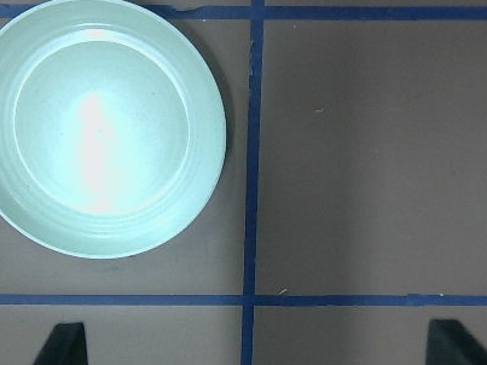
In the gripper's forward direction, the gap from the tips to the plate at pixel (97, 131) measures 12 in.
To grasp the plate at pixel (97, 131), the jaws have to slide left.
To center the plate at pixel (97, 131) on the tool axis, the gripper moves 4 in left and 1 in up.
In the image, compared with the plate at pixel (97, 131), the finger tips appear lower.
